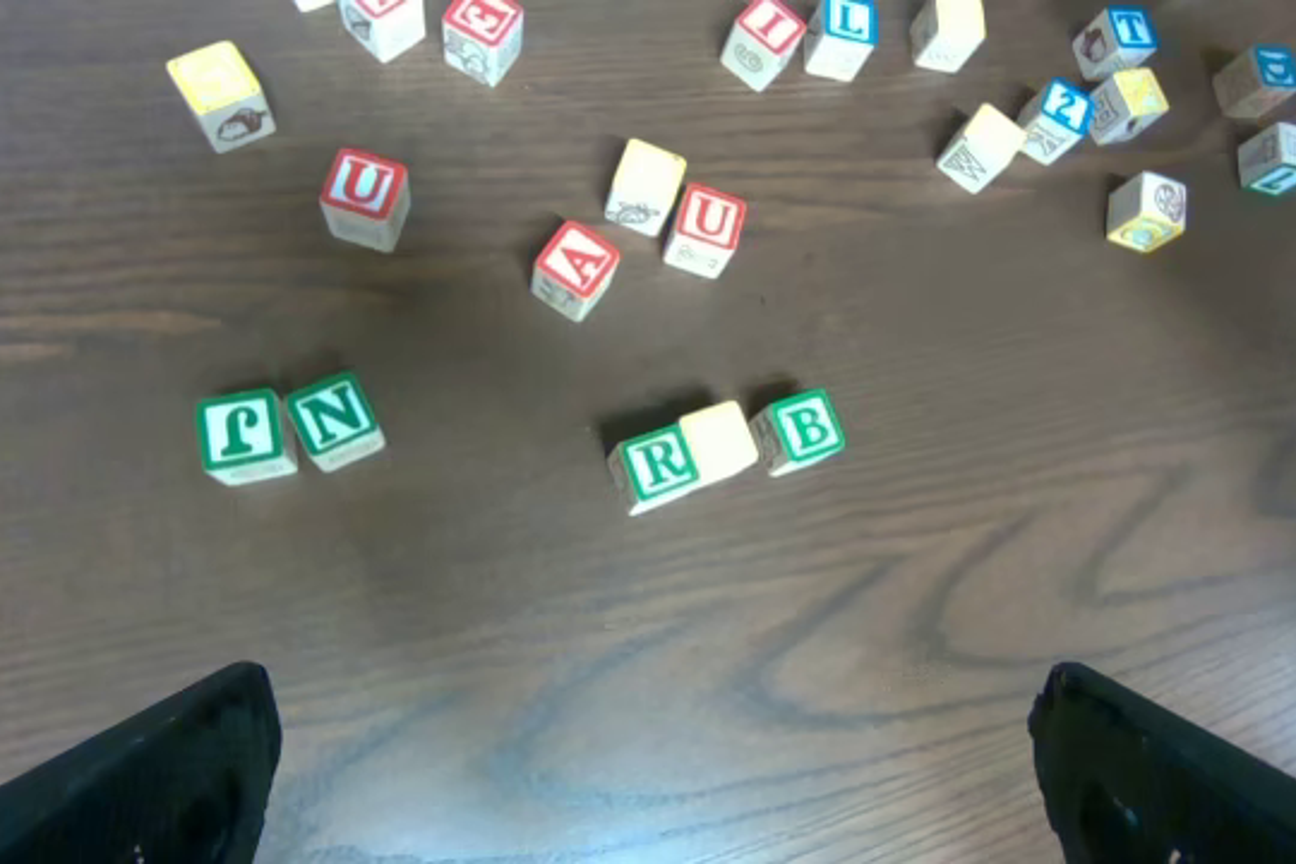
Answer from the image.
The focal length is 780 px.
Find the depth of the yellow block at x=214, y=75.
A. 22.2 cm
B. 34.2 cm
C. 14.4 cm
B

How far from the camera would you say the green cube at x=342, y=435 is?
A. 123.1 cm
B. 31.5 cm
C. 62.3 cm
B

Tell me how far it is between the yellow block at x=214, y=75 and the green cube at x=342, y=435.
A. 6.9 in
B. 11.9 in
A

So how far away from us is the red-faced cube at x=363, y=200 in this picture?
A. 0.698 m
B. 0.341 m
B

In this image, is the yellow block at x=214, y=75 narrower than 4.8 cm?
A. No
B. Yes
B

